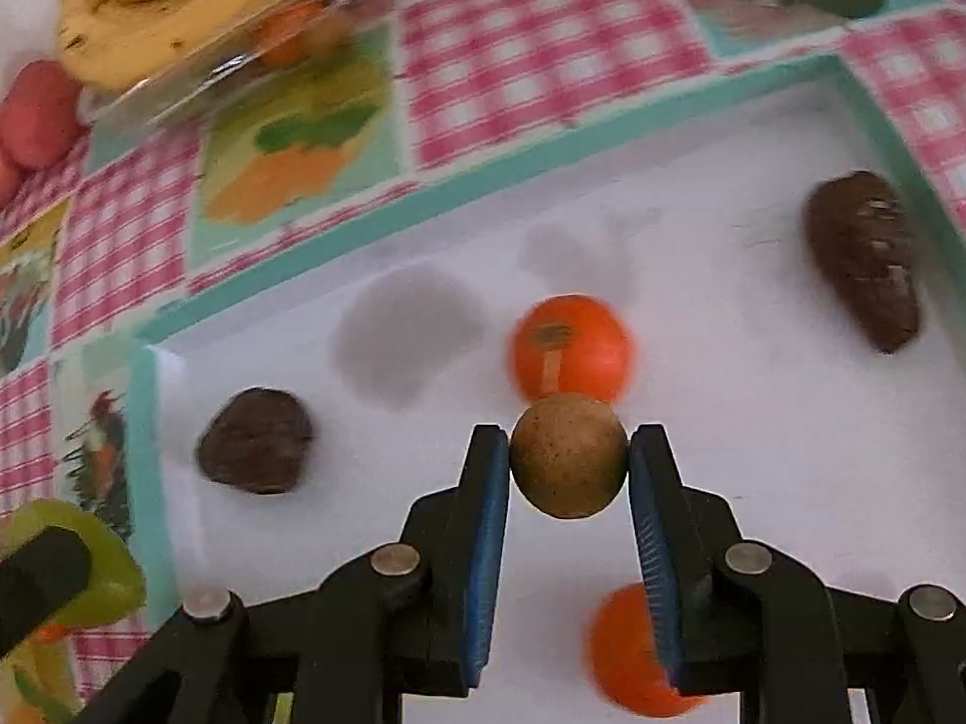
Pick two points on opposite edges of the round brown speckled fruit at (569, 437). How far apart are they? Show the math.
Physical size ≈ 2.7 cm
Opposite edges: (569, 394), (569, 519)
Size in pixels = 519 - 394 = 125 px
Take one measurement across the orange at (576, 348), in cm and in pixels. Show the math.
Physical size ≈ 3.6 cm
Opposite edges: (509, 347), (635, 350)
Size in pixels = sqrt((635 - 509)^2 + (350 - 347)^2) = 126 px
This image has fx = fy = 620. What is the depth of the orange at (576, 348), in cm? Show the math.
Distance = focal length * physical size / size in pixels = 620 * 3.6 / 126 = 17.7 cm
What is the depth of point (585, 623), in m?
0.17
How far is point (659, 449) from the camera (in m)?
0.11
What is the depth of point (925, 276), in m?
0.18
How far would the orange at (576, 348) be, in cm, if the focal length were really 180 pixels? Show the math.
Distance = focal length * physical size / size in pixels = 180 * 3.6 / 126 = 5.1 cm
